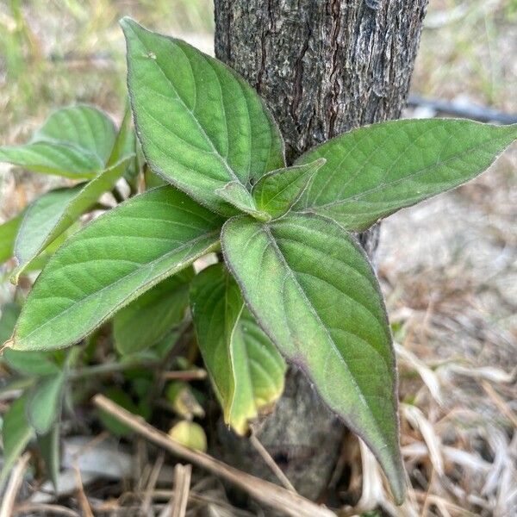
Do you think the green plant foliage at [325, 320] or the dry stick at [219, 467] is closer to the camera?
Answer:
The green plant foliage
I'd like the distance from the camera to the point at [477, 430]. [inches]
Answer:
About 20.1 in
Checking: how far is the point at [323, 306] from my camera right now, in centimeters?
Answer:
About 29.6 cm
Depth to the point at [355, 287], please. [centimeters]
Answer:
About 29.5 cm
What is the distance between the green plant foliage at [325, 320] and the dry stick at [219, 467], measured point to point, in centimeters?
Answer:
About 15.8 cm
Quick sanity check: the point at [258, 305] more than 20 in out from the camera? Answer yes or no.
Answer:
No
